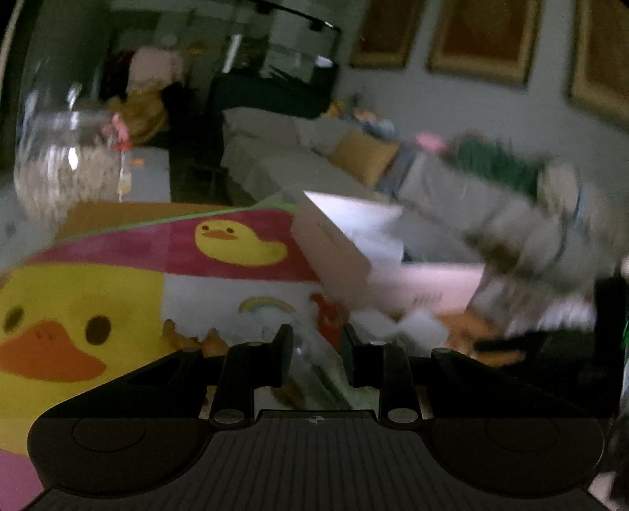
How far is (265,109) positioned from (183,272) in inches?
84.45

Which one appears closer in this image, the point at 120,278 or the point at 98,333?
the point at 98,333

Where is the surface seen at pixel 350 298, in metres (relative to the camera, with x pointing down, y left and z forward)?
(0.038, -0.033, 0.285)

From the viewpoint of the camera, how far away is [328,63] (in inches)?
87.24

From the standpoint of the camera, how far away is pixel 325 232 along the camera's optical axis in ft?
1.115

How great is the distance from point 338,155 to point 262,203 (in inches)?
26.74

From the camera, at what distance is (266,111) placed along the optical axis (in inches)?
80.95

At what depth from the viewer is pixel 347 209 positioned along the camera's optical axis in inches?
17.63

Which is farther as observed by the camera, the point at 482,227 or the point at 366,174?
the point at 366,174

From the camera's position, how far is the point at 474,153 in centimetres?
96.4

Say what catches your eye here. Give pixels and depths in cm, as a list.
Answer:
- pink box (346,251): 30.0 cm
- blurred grey sleeve (511,223): 88.0 cm

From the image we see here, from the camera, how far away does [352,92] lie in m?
2.045

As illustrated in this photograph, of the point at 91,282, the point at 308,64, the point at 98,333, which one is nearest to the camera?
the point at 98,333

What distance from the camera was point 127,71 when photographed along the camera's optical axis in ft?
5.372

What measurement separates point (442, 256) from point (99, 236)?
1.522ft

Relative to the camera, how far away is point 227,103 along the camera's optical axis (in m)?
1.908

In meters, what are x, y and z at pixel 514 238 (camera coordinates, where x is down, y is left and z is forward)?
(-0.076, -0.694, 0.866)

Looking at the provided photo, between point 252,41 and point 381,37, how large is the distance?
1.070 meters
